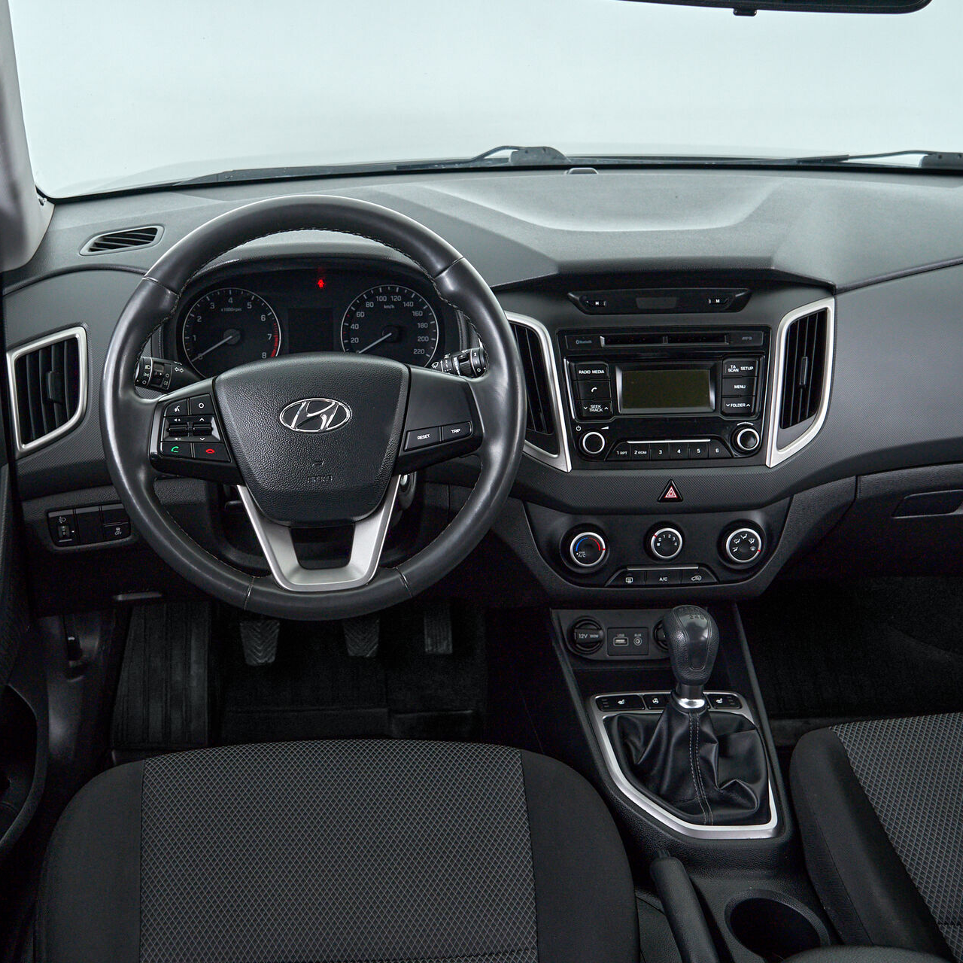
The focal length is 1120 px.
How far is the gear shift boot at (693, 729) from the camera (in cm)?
102.6
